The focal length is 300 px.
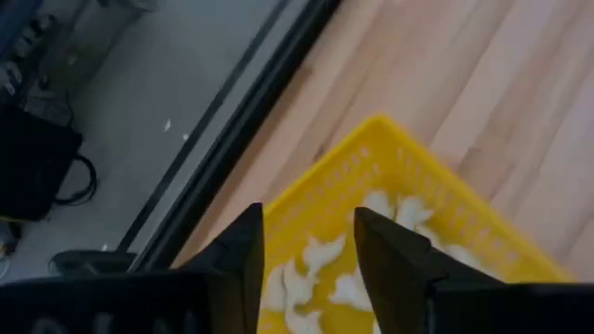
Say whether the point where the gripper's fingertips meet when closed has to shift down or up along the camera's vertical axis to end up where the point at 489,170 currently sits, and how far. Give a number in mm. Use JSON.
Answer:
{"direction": "up", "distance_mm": 19}

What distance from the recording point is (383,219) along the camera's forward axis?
0.094 metres

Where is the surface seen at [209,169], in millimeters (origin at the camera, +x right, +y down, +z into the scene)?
(-74, 0, 249)

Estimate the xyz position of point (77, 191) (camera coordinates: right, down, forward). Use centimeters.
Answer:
(-125.7, 12.4, 168.9)

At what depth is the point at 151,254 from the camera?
0.246m

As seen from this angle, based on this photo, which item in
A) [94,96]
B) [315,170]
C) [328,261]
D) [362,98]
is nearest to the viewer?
[315,170]

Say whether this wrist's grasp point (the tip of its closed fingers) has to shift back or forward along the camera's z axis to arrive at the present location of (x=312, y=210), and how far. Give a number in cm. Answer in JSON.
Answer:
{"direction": "forward", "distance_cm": 7.9}

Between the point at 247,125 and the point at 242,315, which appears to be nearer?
the point at 242,315

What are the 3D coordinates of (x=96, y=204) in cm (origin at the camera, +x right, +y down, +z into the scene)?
(-109.0, 18.7, 160.2)

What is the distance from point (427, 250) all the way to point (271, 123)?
20.5 centimetres

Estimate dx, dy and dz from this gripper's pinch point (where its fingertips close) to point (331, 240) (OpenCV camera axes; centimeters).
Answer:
(1.1, 2.8, 8.8)

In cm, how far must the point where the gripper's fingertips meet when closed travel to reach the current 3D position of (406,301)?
4.3

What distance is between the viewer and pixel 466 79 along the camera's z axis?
204 millimetres

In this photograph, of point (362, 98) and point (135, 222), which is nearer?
point (362, 98)

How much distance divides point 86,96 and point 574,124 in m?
2.490

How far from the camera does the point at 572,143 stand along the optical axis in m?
0.168

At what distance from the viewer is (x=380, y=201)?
0.192m

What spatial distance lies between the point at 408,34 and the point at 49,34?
3151 millimetres

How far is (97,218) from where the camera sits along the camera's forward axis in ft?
5.113

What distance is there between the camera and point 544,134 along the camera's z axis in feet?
0.574

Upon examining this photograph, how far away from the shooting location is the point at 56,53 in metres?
2.416

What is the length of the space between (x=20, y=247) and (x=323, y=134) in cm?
232.0

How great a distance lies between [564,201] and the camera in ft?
0.529

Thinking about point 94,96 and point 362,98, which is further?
point 94,96

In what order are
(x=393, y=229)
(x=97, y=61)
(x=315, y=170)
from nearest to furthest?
(x=393, y=229)
(x=315, y=170)
(x=97, y=61)

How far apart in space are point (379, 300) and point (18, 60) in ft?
10.168

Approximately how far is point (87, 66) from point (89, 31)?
15.63 inches
